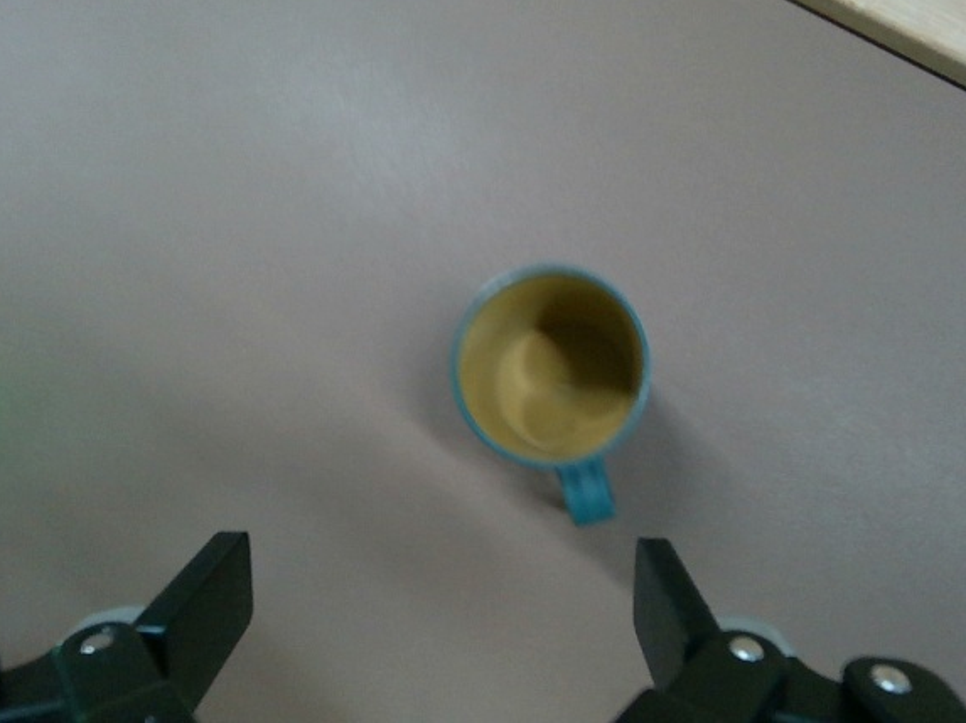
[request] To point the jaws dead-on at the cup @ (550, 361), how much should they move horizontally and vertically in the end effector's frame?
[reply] 1.8 inches to the right, 1.0 inches up
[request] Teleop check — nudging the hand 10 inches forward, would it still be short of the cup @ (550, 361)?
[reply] No
